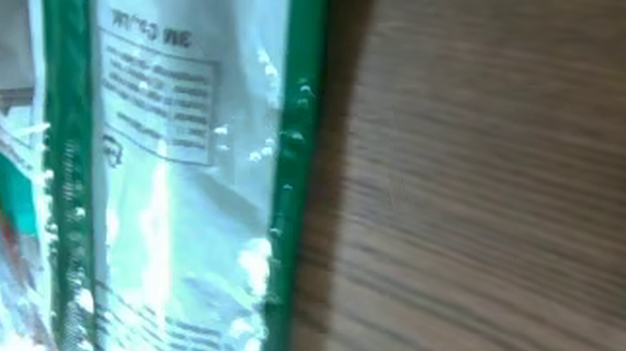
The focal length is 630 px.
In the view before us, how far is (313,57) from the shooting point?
127 millimetres

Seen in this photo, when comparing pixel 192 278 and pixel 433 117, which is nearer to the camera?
pixel 433 117

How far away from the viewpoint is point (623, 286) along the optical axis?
0.350ft

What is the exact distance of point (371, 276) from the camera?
0.468 feet

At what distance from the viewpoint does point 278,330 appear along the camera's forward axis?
6.06 inches

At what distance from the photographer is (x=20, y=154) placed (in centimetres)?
17.8

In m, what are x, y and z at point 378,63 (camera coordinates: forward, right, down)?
(0.127, 0.014, -0.023)

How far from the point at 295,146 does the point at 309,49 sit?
21 millimetres

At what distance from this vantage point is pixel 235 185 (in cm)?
13.9

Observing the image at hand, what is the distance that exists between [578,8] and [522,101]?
0.019 meters

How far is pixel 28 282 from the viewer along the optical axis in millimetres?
199

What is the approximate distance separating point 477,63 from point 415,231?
3.8 cm

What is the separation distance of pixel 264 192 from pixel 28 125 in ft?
0.243

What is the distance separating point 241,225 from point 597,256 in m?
0.075

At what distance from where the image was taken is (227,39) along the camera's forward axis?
0.412 feet

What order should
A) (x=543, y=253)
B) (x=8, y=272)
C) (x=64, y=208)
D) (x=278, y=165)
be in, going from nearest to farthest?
(x=543, y=253) < (x=278, y=165) < (x=64, y=208) < (x=8, y=272)

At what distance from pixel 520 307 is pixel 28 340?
0.541 feet

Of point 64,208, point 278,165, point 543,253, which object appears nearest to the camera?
point 543,253

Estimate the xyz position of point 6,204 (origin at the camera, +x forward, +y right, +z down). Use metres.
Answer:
(0.194, -0.088, 0.009)

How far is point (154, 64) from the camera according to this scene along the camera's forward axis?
13.7 cm

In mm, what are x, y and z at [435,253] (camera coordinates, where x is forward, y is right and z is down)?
(130, 26, 16)

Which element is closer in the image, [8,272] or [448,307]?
[448,307]

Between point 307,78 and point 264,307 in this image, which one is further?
point 264,307
